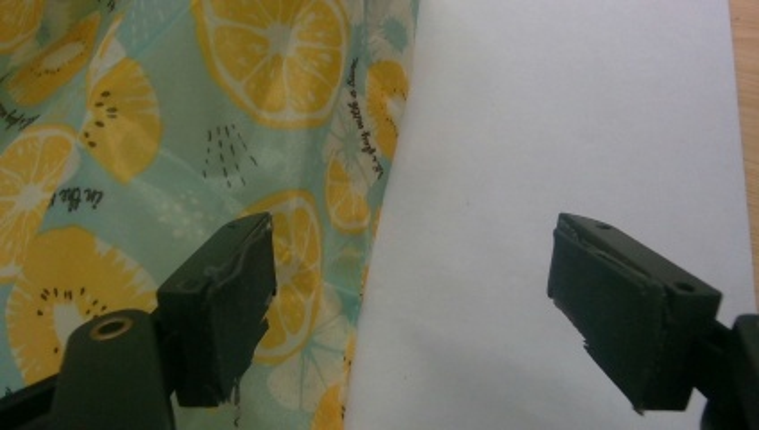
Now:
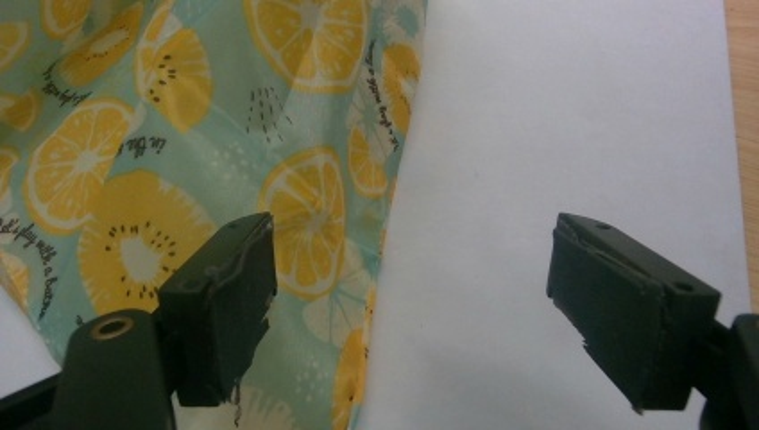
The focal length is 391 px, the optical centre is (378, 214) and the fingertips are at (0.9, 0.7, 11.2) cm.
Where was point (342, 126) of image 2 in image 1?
[317, 162]
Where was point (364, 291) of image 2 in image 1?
[342, 339]
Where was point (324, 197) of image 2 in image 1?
[295, 246]
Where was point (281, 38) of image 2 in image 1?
[245, 67]
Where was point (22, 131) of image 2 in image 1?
out of view
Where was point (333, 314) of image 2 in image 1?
[305, 373]
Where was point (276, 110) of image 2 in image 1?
[238, 150]
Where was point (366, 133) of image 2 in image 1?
[346, 163]
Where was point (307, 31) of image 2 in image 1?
[275, 57]
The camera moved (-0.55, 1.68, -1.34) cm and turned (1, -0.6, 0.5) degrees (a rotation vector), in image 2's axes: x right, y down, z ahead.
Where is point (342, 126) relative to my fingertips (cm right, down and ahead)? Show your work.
In image 1: (317, 162)
Lens distortion: small
Corrected for the turn = (317, 162) rotated by (-1, 0.6, -0.5) degrees = (321, 170)
Disparity in y = 170 − 126 = 44 px
Pixels from centre = 170 − 214 = -44 px
Depth = (focal length × move down − pixels from centre × move ahead) / disparity = (391 × 1.68 − (-44) × (-1.34)) / 44 = (656.88 − 58.96) / 44 = 597.92 / 44 = 13.6 cm
Right of the camera = (x − centre x) × depth / focal length = (342 − 378) × 13.6 / 391 = -1.3 cm
Down from the camera = (y − centre y) × depth / focal length = (126 − 214) × 13.6 / 391 = -3.1 cm
Offset = (right, down, depth) − fingertips = (-1.3, -3.1, 13.6) − (0.9, 0.7, 11.2) = (-2.2, -3.8, 2.4) cm
Between the fingers? no
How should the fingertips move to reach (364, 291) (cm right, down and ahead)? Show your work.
In image 1: (342, 339)
Lens distortion: small
Corrected for the turn = (342, 339) rotated by (-1, 0.6, -0.5) degrees = (347, 347)
Disparity in y = 347 − 291 = 56 px
Pixels from centre = 347 − 214 = 133 px
Depth = (focal length × move down − pixels from centre × move ahead) / disparity = (391 × 1.68 − 133 × (-1.34)) / 56 = (656.88 − (-178.22)) / 56 = 835.1 / 56 = 14.9 cm
Right of the camera = (x − centre x) × depth / focal length = (364 − 378) × 14.9 / 391 = -0.5 cm
Down from the camera = (y − centre y) × depth / focal length = (291 − 214) × 14.9 / 391 = 2.9 cm
Offset = (right, down, depth) − fingertips = (-0.5, 2.9, 14.9) − (0.9, 0.7, 11.2) = (-1.4, 2.2, 3.7) cm
Between the fingers? no
